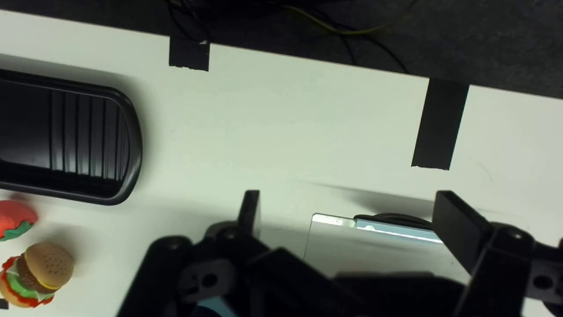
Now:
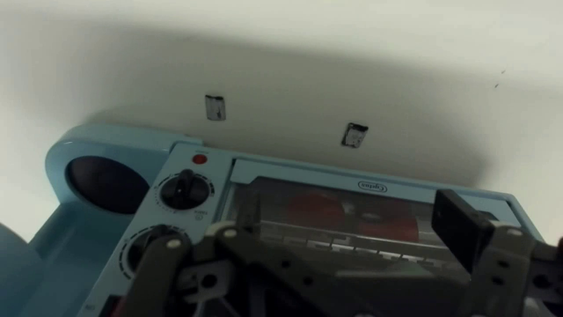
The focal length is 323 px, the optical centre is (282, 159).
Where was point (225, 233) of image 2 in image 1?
on the gripper
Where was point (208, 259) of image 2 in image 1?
on the gripper
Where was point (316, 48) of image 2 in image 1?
[348, 237]
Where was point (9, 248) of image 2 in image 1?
out of view
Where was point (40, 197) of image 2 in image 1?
out of view
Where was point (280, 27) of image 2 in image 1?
[329, 226]
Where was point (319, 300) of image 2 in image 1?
on the gripper
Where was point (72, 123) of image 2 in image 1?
hidden
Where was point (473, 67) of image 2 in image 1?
[437, 249]
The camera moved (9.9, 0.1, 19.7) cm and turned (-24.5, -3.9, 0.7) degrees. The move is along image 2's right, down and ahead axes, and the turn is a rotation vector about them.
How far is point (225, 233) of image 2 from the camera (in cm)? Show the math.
In image 1: it moves with the camera, so can't triangulate
Estimated depth ≈ 11.4 cm
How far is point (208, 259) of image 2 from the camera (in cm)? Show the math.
In image 1: it moves with the camera, so can't triangulate
Estimated depth ≈ 11.2 cm
